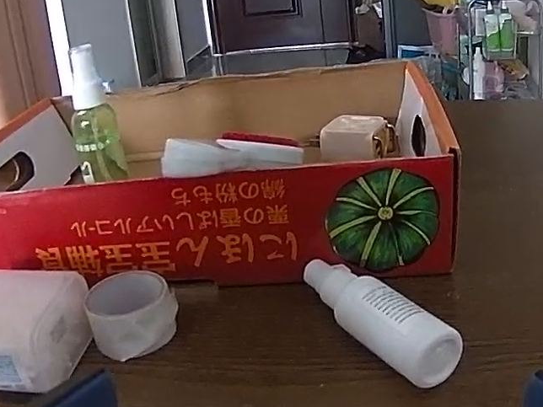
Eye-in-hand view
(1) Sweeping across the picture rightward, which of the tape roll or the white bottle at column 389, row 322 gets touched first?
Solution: the tape roll
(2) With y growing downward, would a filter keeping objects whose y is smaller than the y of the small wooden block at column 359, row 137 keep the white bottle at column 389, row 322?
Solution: no
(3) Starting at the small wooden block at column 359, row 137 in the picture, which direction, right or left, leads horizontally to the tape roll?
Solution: left
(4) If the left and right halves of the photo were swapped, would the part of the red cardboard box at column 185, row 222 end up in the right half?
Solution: yes
